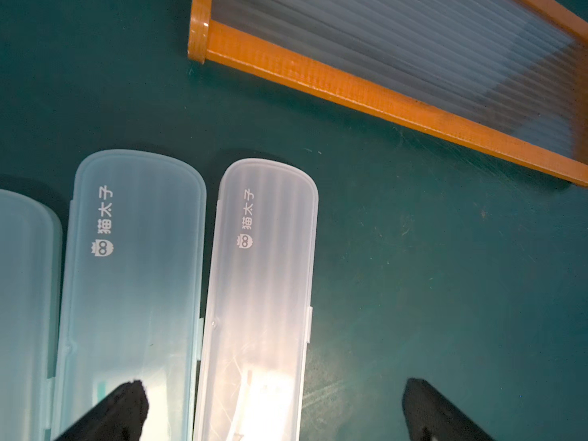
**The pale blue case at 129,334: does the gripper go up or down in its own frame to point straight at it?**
Go down.

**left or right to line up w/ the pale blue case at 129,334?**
My answer: left.

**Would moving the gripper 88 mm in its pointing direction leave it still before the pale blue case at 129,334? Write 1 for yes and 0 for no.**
0

